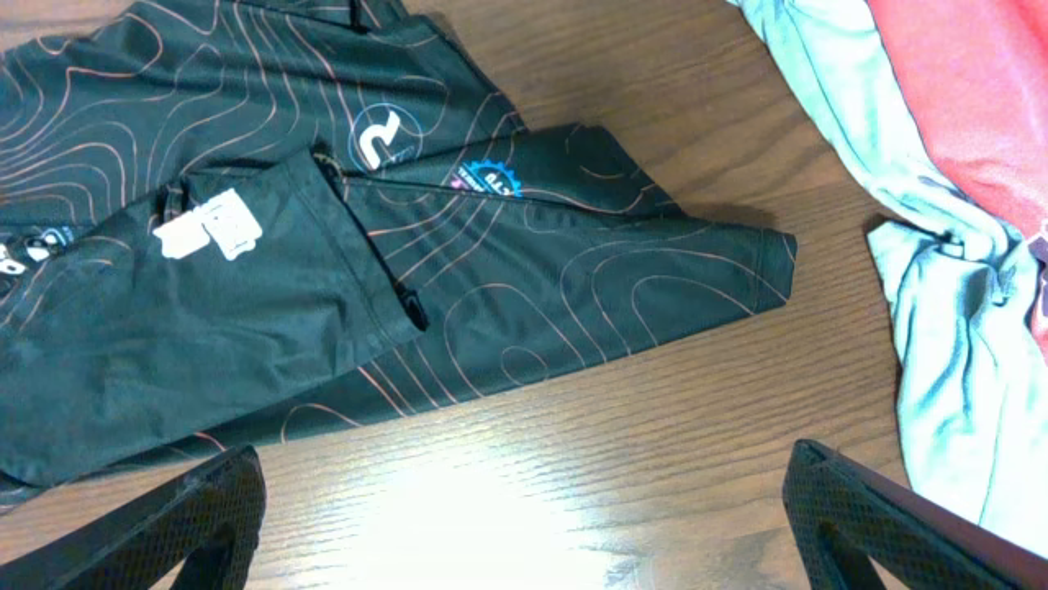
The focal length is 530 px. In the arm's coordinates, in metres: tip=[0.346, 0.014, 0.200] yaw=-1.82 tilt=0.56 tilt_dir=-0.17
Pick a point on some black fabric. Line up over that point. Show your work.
Black fabric: at (559, 267)
Spot straight below the gripper: (538, 402)
Offset right in the image ≈ 0.012 m
Offset up in the image ≈ 0.076 m
Image right, in the arm's axes = (cos(yaw), sin(yaw)) = (cos(-1.82), sin(-1.82)) = (-0.247, -0.969)
Image up, in the arm's axes = (-sin(yaw), cos(yaw)) = (0.969, -0.247)
Move = offset right × image right + offset up × image up = 0.012 × (-0.247, -0.969) + 0.076 × (0.969, -0.247) = (0.071, -0.030) m
Target = tip + move = (0.346, 0.014) + (0.071, -0.030) = (0.417, -0.016) m
Distance to move = √(0.071² + (-0.030)²) = 0.077 m
Lined up before the move (within 0.02 m)? 0.077 ≥ 0.02, so no
